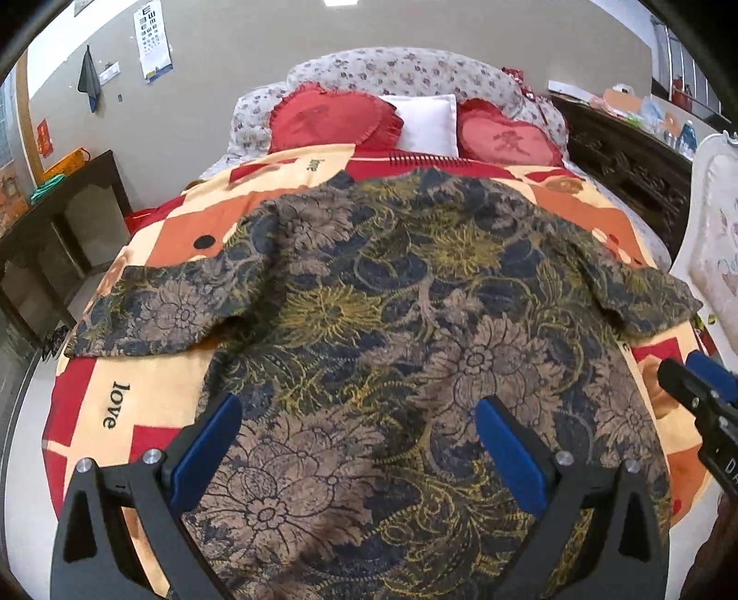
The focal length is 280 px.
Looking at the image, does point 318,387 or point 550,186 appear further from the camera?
point 550,186

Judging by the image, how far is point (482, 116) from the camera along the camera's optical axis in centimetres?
73.5

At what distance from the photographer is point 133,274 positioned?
27.5 centimetres

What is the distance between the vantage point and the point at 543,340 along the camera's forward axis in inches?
8.99

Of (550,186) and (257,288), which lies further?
(550,186)

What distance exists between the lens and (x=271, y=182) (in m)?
0.403

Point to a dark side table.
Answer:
(56, 217)

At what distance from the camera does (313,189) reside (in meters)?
0.358

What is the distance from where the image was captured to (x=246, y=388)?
21.9 cm

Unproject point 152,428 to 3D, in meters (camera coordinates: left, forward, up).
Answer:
(0.185, 0.190, -0.102)

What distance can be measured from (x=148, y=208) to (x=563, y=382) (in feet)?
6.374

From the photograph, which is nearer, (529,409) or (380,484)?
(380,484)

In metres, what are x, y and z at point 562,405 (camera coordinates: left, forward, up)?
(-0.174, 0.185, -0.077)

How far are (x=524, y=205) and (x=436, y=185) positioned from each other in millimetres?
122

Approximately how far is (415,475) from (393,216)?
0.914ft

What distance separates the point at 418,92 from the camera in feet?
2.390

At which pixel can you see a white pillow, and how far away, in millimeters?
(425, 125), 695 millimeters

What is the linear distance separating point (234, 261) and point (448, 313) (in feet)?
0.774

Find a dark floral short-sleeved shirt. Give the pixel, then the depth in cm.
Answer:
[397,296], 28.0 cm

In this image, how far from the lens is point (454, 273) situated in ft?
0.956
